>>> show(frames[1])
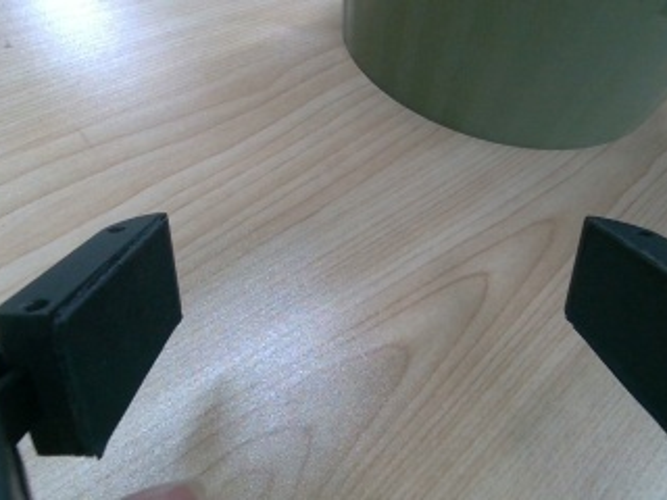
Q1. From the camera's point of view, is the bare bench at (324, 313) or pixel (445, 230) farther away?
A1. Pixel (445, 230) lies farther out.

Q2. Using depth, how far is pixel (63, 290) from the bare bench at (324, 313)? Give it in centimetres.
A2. 8.2 centimetres or so.

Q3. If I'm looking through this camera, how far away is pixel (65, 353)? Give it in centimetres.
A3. It's 6.3 centimetres away.

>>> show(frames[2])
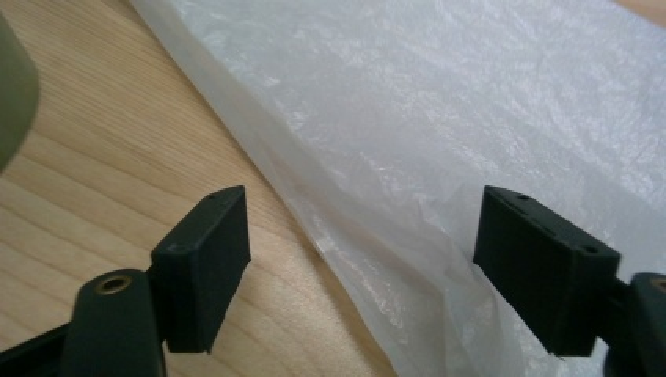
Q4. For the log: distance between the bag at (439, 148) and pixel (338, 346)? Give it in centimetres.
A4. My estimate is 9.1 centimetres.

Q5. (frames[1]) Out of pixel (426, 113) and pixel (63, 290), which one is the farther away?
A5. I'd go with pixel (426, 113).

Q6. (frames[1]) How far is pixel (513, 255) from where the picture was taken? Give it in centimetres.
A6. Approximately 15.5 centimetres.

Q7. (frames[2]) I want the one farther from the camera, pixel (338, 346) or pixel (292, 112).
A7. Pixel (292, 112), I'd say.

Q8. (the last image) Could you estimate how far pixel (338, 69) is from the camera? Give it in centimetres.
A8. Roughly 17.1 centimetres from the viewpoint.

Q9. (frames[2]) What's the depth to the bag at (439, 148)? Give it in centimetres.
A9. 14.9 centimetres.

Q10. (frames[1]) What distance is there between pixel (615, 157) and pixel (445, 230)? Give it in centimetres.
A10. It's about 9.2 centimetres.

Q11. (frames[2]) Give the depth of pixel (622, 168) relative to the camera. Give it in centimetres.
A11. 14.6 centimetres, roughly.

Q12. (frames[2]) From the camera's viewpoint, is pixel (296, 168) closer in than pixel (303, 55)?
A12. yep

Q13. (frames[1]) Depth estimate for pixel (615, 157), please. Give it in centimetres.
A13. I'd say 18.8 centimetres.

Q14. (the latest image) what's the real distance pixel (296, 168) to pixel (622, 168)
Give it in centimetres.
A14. ~14.0 centimetres

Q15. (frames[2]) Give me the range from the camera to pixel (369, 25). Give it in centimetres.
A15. I'd say 19.5 centimetres.

